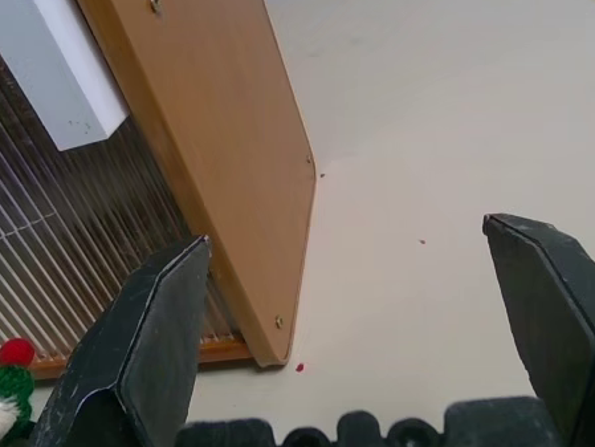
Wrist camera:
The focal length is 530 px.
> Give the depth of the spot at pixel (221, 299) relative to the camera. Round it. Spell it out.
twenty centimetres
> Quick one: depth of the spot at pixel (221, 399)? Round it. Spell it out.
twenty-one centimetres
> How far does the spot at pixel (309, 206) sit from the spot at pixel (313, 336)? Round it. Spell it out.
twelve centimetres
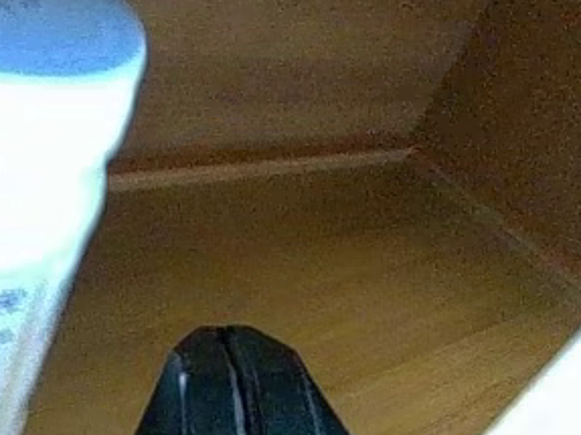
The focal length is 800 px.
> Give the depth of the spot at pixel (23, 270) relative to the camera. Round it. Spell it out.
thirteen centimetres
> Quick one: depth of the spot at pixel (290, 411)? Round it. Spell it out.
eight centimetres
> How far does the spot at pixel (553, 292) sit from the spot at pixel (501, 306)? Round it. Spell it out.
four centimetres
